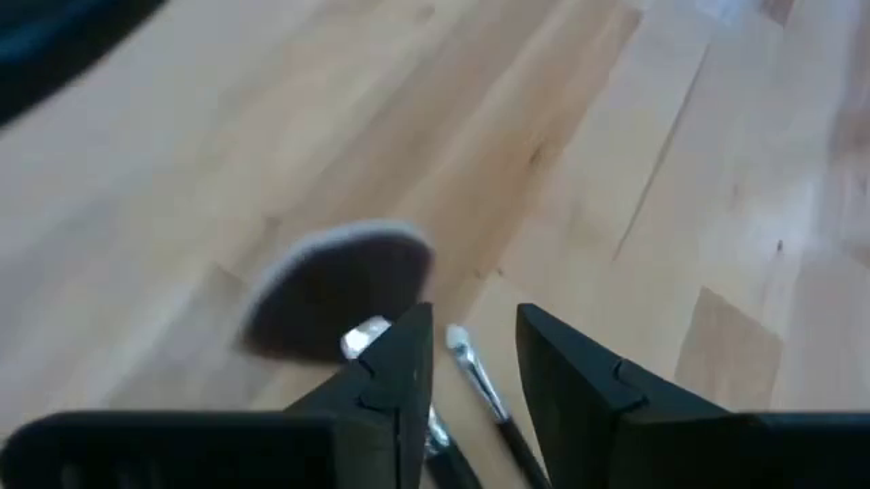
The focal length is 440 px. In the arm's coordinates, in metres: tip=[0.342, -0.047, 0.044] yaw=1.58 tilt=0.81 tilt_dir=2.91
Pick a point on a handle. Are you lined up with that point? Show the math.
Handle: at (530, 466)
Spot straight below the gripper: (428, 365)
Error right in the image ≈ 0.039 m
Error up in the image ≈ -0.034 m
Image right, in the arm's axes = (cos(yaw), sin(yaw)) = (cos(1.58), sin(1.58)) = (-0.009, 1.000)
Image up, in the arm's axes = (-sin(yaw), cos(yaw)) = (-1.000, -0.009)
Move = error right × image right + error up × image up = 0.039 × (-0.009, 1.000) + (-0.034) × (-1.000, -0.009) = (0.034, 0.039) m
Goal = tip + move = (0.342, -0.047) + (0.034, 0.039) = (0.376, -0.008) m
Distance to move = √(0.034² + 0.039²) = 0.052 m
Lined up (within 0.02 m)? 0.052 ≥ 0.02, so no
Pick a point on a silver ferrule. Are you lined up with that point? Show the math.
Silver ferrule: at (464, 352)
Spot straight below the gripper: (428, 365)
Error right in the image ≈ 0.014 m
Error up in the image ≈ 0.005 m
Image right, in the arm's axes = (cos(yaw), sin(yaw)) = (cos(1.58), sin(1.58)) = (-0.009, 1.000)
Image up, in the arm's axes = (-sin(yaw), cos(yaw)) = (-1.000, -0.009)
Move = error right × image right + error up × image up = 0.014 × (-0.009, 1.000) + 0.005 × (-1.000, -0.009) = (-0.005, 0.014) m
Goal = tip + move = (0.342, -0.047) + (-0.005, 0.014) = (0.337, -0.033) m
Distance to move = √((-0.005)² + 0.014²) = 0.015 m
Lined up (within 0.02 m)? 0.015 < 0.02, so yes
